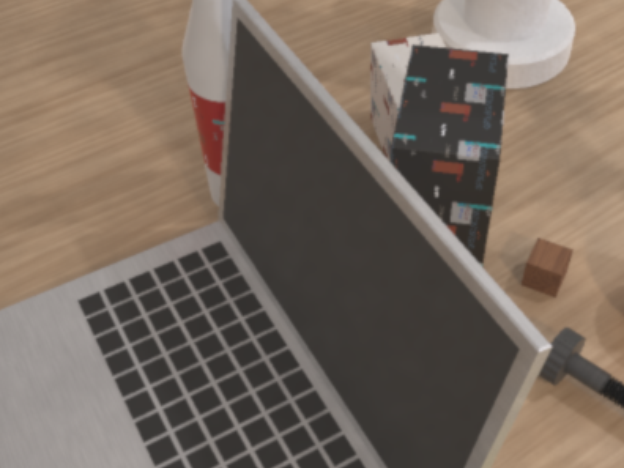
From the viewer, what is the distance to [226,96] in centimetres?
58.0

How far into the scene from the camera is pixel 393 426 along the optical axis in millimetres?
479

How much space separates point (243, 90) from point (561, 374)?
28.2 centimetres

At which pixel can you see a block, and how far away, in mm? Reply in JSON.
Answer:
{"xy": [547, 267], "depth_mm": 588}

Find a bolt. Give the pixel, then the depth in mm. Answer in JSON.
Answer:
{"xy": [594, 377], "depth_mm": 527}

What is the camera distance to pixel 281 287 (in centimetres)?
57.7

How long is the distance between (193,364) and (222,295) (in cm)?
6.0

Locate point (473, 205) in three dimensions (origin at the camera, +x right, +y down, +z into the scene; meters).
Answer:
(0.099, -0.017, 0.501)

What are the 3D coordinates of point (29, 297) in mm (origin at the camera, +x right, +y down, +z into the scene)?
(-207, 47, 631)

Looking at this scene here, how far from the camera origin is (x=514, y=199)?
26.43 inches

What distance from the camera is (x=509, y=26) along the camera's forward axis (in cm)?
74.2

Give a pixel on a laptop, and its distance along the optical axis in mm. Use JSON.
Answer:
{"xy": [248, 408], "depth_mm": 542}

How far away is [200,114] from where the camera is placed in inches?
23.99

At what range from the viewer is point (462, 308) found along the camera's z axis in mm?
386

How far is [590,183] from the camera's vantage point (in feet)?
2.23
